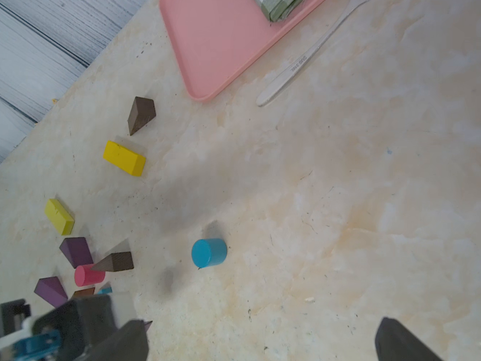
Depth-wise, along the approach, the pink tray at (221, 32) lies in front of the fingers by 31 cm.
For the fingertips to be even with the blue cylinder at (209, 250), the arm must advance 14 cm.
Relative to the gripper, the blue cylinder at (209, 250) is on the left.
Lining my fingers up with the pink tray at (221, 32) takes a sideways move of 6 cm to the left.
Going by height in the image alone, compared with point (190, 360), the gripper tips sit higher.
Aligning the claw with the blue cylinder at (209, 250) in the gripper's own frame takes 6 cm to the left and 9 cm down.
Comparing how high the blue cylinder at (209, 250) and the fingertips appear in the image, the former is higher.
